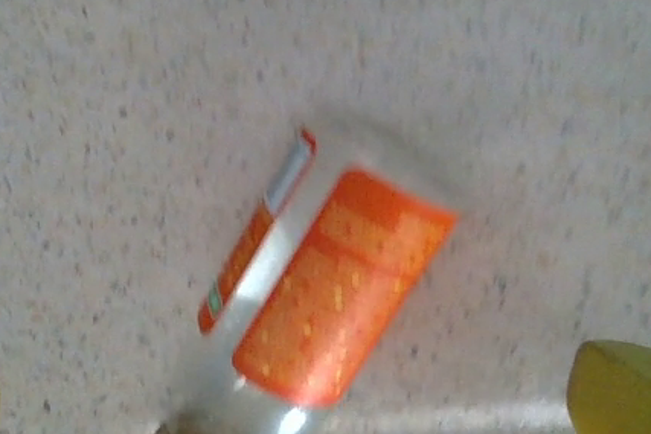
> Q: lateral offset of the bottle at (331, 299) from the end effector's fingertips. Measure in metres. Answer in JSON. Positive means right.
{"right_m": 0.016}
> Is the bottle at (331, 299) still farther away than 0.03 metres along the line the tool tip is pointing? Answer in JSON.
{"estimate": true}
